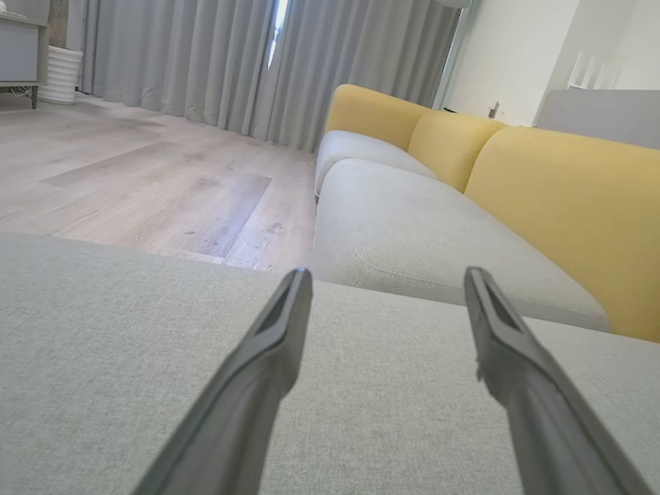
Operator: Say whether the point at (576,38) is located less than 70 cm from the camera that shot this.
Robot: No.
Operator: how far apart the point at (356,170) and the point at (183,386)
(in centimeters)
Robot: Around 115.7 cm.
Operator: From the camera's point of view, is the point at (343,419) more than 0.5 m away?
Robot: No.
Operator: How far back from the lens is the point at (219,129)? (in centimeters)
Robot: I'd estimate 353.3 cm.
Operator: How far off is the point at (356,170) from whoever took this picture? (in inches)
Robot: Its depth is about 53.0 in.
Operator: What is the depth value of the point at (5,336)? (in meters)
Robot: Maybe 0.274 m.
